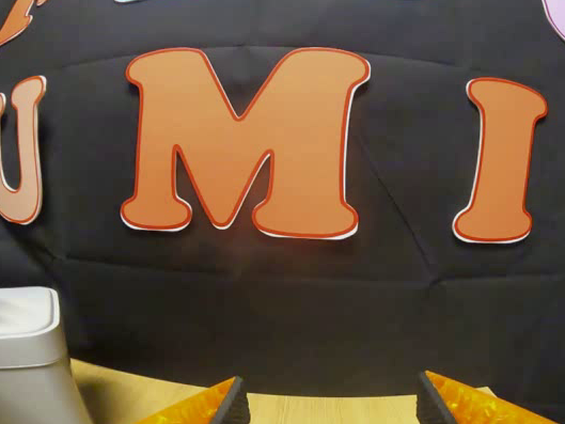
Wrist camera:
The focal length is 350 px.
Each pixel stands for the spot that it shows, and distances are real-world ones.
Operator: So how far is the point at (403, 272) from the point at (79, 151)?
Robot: They're about 65.1cm apart.
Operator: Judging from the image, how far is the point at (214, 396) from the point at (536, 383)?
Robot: It's about 94.3cm.
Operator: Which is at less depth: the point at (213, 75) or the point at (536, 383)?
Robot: The point at (213, 75) is the nearer one.
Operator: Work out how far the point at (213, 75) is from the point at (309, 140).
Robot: Best guess: 20.2cm.
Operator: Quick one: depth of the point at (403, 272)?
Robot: The point at (403, 272) sits about 57.7cm away.
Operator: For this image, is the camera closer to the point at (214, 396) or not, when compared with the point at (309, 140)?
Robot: Yes.
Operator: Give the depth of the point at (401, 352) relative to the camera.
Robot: The depth is 61.0cm.
